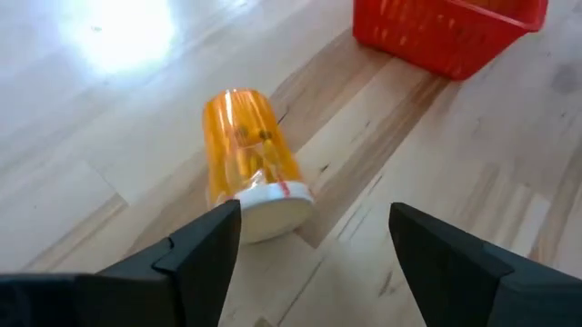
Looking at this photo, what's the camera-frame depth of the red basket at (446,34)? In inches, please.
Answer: The camera is separated from the red basket at (446,34) by 7.2in.
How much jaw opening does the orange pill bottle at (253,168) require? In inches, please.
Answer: In reality, the orange pill bottle at (253,168) is 1.6in wide.
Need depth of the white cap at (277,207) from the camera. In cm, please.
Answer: The camera is separated from the white cap at (277,207) by 12.5cm.
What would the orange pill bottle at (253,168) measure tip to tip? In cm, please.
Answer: Tip to tip, the orange pill bottle at (253,168) measures about 7.6cm.
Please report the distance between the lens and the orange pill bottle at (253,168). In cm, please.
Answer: The orange pill bottle at (253,168) appears at a camera distance of 12.6cm.
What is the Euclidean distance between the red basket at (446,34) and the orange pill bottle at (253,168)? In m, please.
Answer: The orange pill bottle at (253,168) lies at a distance from the red basket at (446,34) of about 0.151m.
